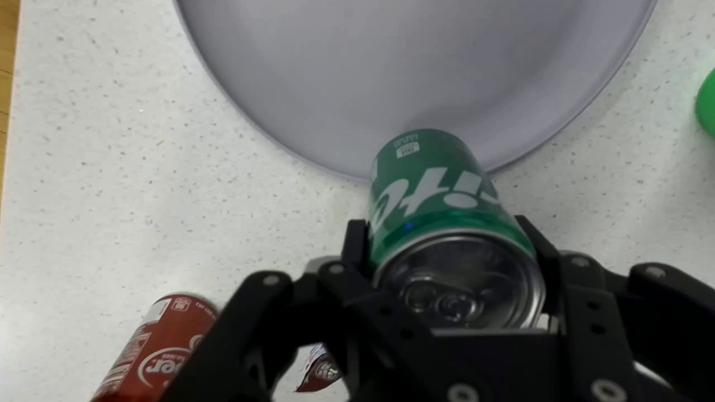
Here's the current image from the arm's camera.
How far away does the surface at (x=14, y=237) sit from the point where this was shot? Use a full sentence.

The surface at (x=14, y=237) sits 29.6 centimetres from the camera.

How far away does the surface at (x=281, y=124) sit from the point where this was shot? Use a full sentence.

The surface at (x=281, y=124) sits 25.3 centimetres from the camera.

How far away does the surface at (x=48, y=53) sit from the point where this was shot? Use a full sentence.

The surface at (x=48, y=53) sits 24.2 centimetres from the camera.

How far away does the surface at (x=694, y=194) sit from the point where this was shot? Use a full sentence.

The surface at (x=694, y=194) sits 29.4 centimetres from the camera.

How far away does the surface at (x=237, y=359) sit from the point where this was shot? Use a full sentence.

The surface at (x=237, y=359) sits 8.6 centimetres from the camera.

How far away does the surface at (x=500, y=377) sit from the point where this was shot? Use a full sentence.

The surface at (x=500, y=377) sits 8.1 centimetres from the camera.

